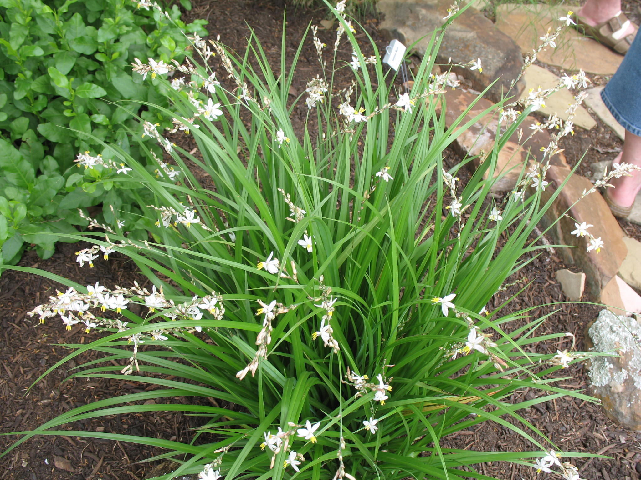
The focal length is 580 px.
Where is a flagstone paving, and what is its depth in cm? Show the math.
Pixel: (556, 98)
Edge pixels: (525, 70), (592, 128)
Size in pixels = √((592 − 525)² + (128 − 70)²) = 89 px
True size ≈ 29.9 cm
Distance from the camera = focal length × true size / size in pixels = 580 × 29.9 / 89 = 194.9 cm
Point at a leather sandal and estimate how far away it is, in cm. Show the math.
Pixel: (608, 32)
Edge pixels: (571, 18), (634, 38)
Size in pixels = √((634 − 571)² + (38 − 18)²) = 66 px
True size ≈ 24.7 cm
Distance from the camera = focal length × true size / size in pixels = 580 × 24.7 / 66 = 217.1 cm
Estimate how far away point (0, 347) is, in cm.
127.6
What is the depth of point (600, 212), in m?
1.584
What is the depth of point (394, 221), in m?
1.093
